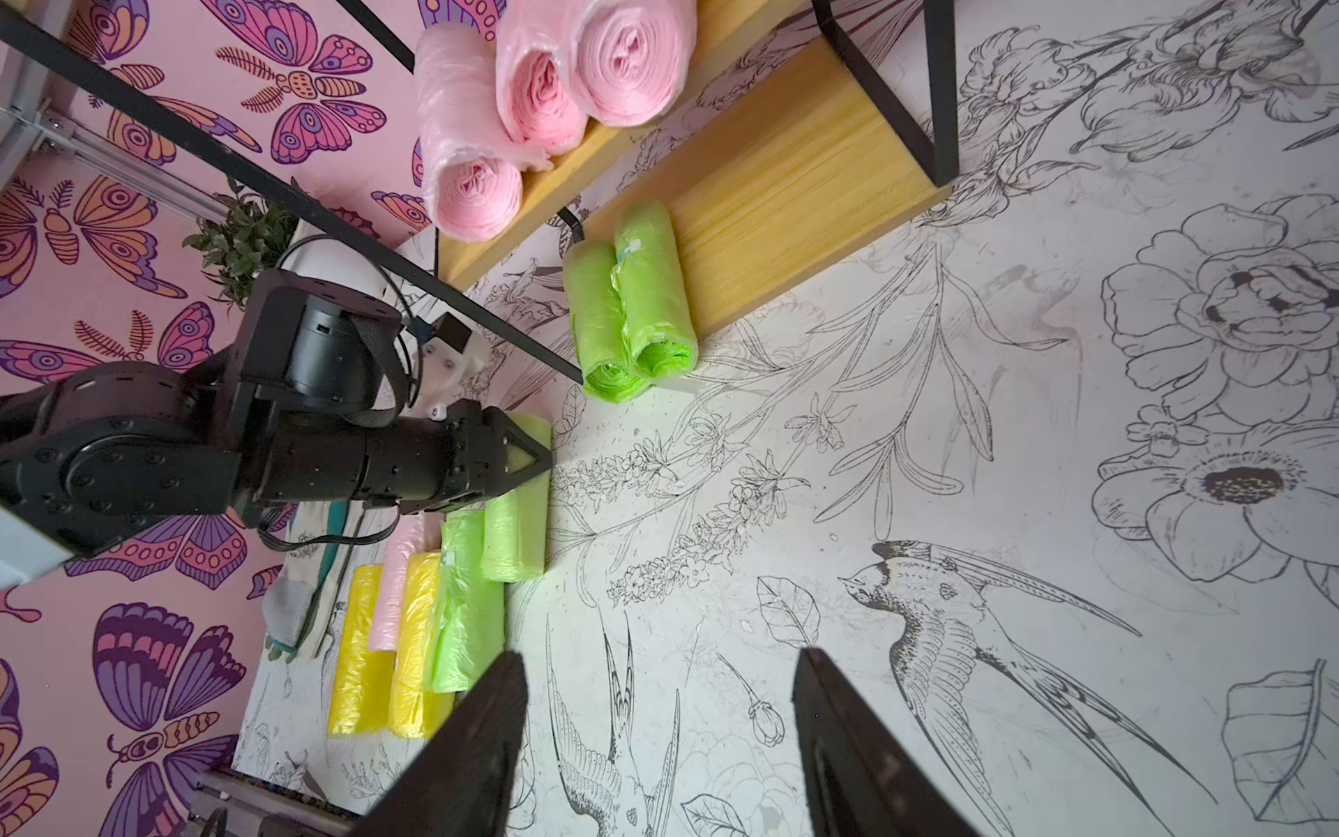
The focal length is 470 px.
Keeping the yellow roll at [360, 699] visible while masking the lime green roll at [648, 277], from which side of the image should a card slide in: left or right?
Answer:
right
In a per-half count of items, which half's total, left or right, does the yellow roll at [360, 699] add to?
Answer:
left
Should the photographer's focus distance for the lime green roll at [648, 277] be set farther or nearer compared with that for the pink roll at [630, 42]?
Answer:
farther
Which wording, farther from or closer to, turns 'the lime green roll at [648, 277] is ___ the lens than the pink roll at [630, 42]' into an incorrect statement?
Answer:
closer to
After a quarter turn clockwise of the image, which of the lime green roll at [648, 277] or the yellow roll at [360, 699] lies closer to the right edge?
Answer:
the lime green roll
